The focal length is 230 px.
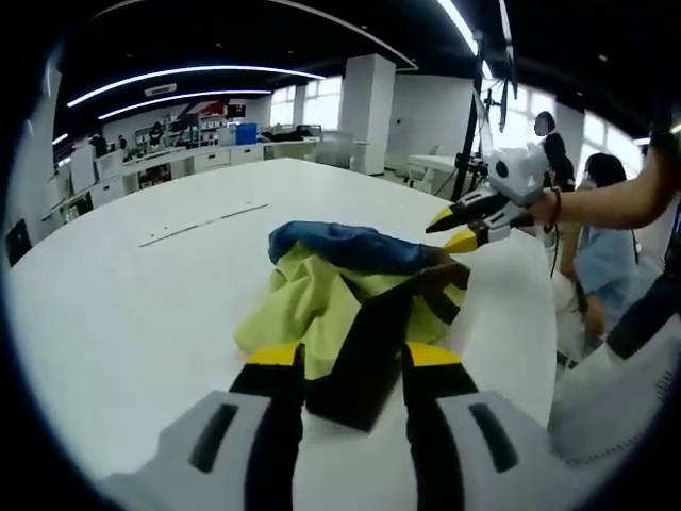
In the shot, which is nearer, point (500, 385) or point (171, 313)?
point (500, 385)

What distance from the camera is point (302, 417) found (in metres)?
0.124

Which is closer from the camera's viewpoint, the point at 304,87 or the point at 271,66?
the point at 271,66

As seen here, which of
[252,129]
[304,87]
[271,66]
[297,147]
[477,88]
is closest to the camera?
[477,88]

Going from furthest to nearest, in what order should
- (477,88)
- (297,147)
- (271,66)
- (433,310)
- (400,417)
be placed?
(271,66)
(297,147)
(477,88)
(433,310)
(400,417)

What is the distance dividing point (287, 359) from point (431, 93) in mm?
5198

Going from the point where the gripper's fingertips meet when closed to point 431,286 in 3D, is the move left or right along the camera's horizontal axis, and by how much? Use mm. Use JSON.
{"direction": "right", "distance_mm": 67}

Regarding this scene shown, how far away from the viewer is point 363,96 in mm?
3519

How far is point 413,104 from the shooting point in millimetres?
3985

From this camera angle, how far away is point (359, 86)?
347.7 cm

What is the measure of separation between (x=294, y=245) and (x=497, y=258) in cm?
35.8

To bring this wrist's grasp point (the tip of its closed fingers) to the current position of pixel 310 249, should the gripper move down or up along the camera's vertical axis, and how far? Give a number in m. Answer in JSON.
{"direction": "up", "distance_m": 0.052}

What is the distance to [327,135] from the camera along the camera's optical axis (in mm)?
2734

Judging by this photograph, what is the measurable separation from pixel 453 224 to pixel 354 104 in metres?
4.413

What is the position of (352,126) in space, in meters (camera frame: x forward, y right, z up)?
(3.925, 0.049, 2.441)

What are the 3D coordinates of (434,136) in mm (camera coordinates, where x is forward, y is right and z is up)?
(4010, 1755, 2372)

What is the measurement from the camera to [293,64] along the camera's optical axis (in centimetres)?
368.9

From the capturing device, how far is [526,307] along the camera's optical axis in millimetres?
235

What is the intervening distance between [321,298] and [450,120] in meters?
4.854

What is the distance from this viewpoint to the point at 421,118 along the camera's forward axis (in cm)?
400.5

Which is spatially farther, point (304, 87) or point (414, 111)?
point (304, 87)

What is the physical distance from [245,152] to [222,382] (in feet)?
7.993

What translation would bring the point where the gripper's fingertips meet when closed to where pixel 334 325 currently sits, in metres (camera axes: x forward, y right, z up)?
(0.033, -0.009, -0.004)

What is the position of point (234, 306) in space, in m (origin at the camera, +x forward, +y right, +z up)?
(0.209, -0.122, -0.058)

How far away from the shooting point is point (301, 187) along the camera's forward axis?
1.919 feet

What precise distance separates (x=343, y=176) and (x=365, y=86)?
3.886m

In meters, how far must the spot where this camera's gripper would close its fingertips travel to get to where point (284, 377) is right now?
0.051
